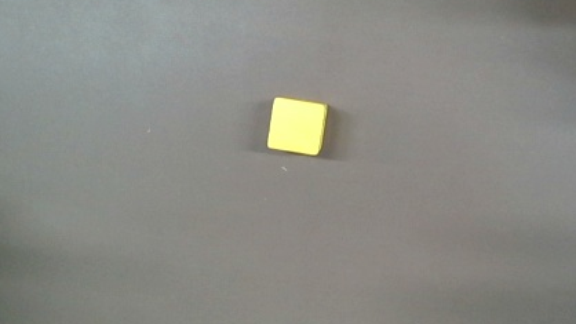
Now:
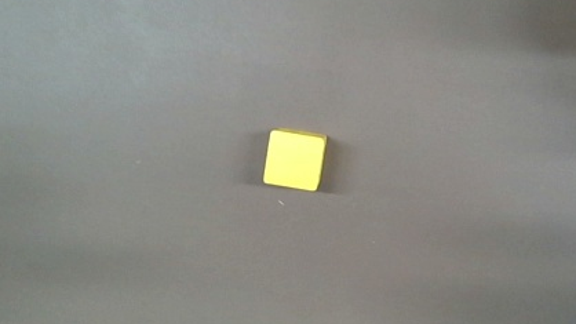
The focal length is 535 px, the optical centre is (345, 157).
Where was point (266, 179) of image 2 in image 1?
[270, 145]
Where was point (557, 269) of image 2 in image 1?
[549, 232]
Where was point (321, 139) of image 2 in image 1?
[322, 107]
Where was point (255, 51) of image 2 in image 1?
[259, 24]
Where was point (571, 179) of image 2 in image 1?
[562, 146]
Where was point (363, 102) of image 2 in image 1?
[362, 72]
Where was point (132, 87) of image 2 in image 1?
[143, 59]
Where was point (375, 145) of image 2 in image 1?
[374, 113]
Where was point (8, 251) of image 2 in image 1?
[27, 216]
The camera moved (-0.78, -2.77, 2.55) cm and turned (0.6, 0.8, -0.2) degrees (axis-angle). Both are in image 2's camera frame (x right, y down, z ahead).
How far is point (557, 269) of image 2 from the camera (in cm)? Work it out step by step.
Same point in image 1: (549, 232)
Lens distortion: small
Corrected for the turn = (549, 232) rotated by (-0.6, -0.8, 0.2) degrees = (541, 238)
Disparity in y = 238 - 269 = -31 px
Pixels from centre = 238 - 157 = 81 px
Depth = (focal length * move down - pixels from centre * move ahead) / disparity = (535 * (-2.77) - 81 * 2.55) / (-31) = (-1481.95 - 206.55) / (-31) = -1688.5 / (-31) = 54.5 cm
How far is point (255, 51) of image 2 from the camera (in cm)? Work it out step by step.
Same point in image 1: (259, 24)
Lens distortion: small
Corrected for the turn = (259, 24) rotated by (-0.6, -0.8, 0.2) degrees = (252, 29)
Disparity in y = 29 - 51 = -22 px
Pixels from centre = 29 - 157 = -128 px
Depth = (focal length * move down - pixels from centre * move ahead) / disparity = (535 * (-2.77) - (-128) * 2.55) / (-22) = (-1481.95 - (-326.4)) / (-22) = -1155.55 / (-22) = 52.5 cm
